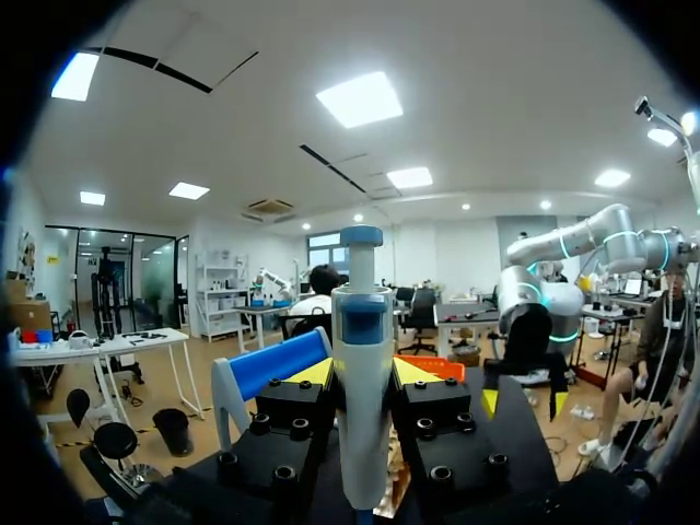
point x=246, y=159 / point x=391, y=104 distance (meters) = 1.85
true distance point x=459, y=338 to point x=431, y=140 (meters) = 2.96
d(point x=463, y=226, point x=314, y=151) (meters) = 3.95
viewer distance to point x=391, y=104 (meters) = 1.58
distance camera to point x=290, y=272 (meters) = 6.17
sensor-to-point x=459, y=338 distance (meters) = 3.45
